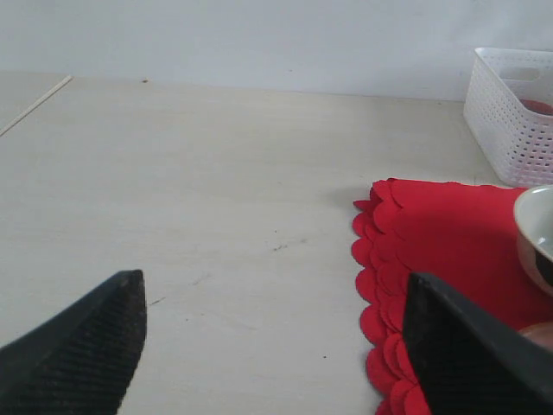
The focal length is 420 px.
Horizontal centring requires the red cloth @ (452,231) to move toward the left.
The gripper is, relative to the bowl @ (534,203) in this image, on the left.
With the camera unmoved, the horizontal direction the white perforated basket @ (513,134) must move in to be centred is left.
